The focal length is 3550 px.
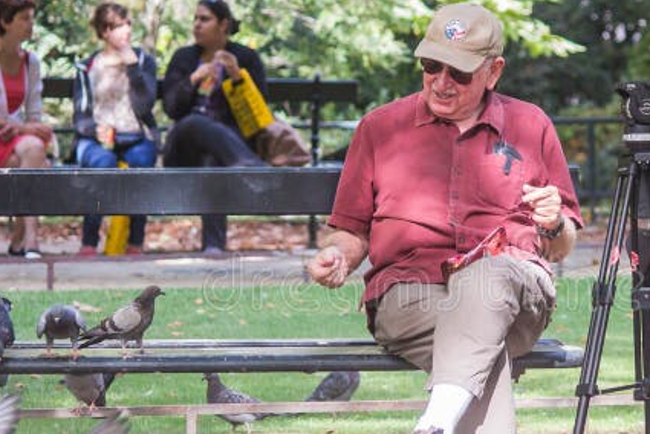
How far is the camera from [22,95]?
2284 cm

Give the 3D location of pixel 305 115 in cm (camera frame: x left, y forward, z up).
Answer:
(24, 4277, 122)

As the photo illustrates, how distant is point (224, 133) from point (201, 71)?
0.42m

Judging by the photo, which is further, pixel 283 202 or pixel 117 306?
pixel 117 306

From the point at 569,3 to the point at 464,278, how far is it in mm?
39908

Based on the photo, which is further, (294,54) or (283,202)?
(294,54)

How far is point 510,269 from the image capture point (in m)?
11.3

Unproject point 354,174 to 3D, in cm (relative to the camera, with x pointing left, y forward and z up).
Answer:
(-10, 1203, 14)

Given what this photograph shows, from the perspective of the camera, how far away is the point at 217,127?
72.0 ft

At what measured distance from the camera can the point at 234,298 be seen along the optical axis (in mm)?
23206

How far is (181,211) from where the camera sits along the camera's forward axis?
13956 millimetres

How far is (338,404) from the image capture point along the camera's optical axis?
1396cm

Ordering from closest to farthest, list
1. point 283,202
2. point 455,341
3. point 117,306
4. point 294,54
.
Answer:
point 455,341
point 283,202
point 117,306
point 294,54

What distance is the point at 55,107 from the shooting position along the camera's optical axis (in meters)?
38.0

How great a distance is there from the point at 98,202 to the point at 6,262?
9072mm

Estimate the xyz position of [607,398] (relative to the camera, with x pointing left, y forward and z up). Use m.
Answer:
(-1.21, 15.16, -0.78)

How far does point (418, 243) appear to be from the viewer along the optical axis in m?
11.8

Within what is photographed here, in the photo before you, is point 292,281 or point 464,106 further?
point 292,281

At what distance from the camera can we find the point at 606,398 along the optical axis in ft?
49.8

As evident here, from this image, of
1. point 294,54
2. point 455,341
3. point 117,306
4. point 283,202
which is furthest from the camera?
point 294,54

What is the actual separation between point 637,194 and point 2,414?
7.94 ft

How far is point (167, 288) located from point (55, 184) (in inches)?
406

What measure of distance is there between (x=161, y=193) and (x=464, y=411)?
3.24 m
